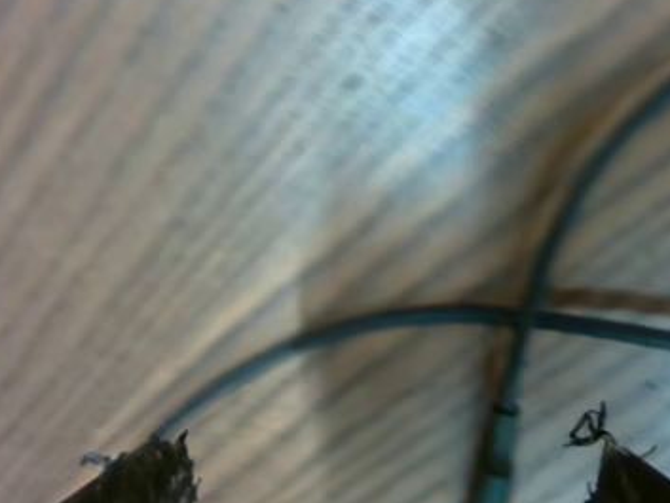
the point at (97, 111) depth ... 5.7 inches
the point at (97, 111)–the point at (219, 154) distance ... 1.2 inches
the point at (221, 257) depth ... 5.7 inches
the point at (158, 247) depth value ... 5.9 inches
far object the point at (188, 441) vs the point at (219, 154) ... the point at (188, 441)
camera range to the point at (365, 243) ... 5.3 inches
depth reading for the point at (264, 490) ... 6.3 inches
